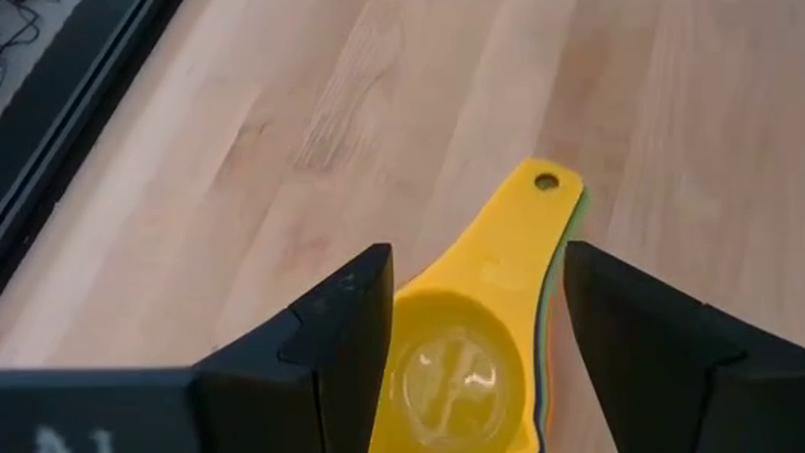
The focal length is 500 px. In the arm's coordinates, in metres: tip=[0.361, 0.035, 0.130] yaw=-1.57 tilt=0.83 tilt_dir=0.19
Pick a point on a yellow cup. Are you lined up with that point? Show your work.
Yellow cup: pixel (456, 372)
Spot straight below the gripper: (510, 332)
Error right in the picture ~ -0.022 m
Error up in the picture ~ -0.012 m
Picture right, in the arm's axes = (cos(yaw), sin(yaw)) = (cos(-1.57), sin(-1.57)) = (0.001, -1.000)
Picture up, in the arm's axes = (-sin(yaw), cos(yaw)) = (1.000, 0.001)
Move = error right * picture right + error up * picture up = -0.022 * (0.001, -1.000) + (-0.012) * (1.000, 0.001) = (-0.012, 0.022) m
Target = tip + move = (0.361, 0.035) + (-0.012, 0.022) = (0.349, 0.057) m
Distance to move = sqrt((-0.012)**2 + 0.022**2) = 0.025 m
Lined up (within 0.02 m)? 0.025 >= 0.02, so no
